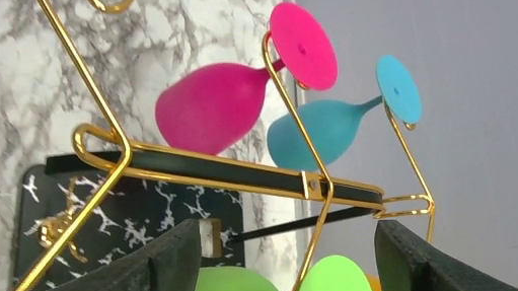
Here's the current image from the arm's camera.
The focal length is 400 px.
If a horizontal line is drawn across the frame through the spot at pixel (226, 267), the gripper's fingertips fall above it.
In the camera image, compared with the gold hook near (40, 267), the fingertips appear higher.
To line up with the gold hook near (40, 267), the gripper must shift left.
